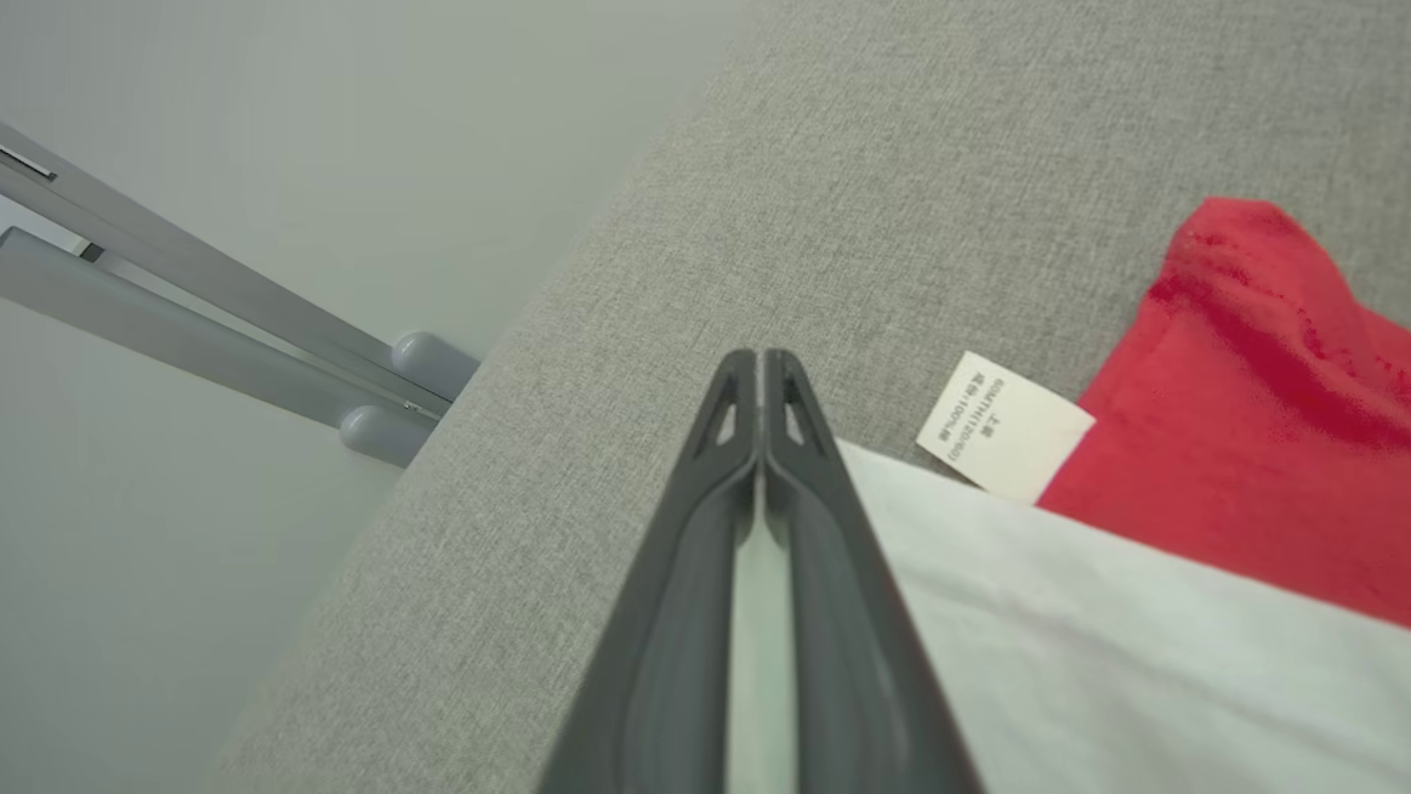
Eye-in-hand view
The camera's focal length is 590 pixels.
Operator: How far back from the lens is the rail at [206, 329]? Reply in plain English.
Robot: The camera is 38.9 cm from the rail at [206, 329].
Operator: What's the white label at [1002, 425]'s width? Reply in plain English.
Robot: Best guess: 3.1 cm.
